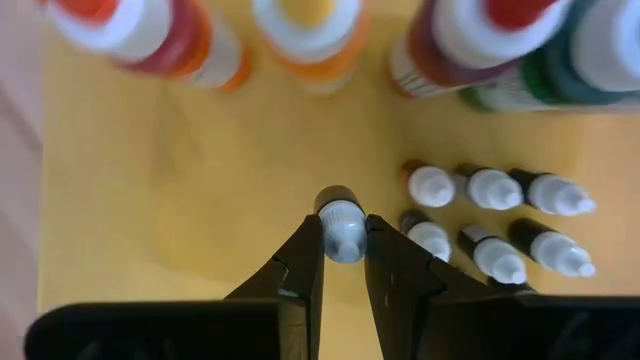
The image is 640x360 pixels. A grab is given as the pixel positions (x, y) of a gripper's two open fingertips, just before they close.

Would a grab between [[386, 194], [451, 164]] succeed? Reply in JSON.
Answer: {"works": true}

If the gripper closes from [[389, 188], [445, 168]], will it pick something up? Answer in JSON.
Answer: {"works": true}

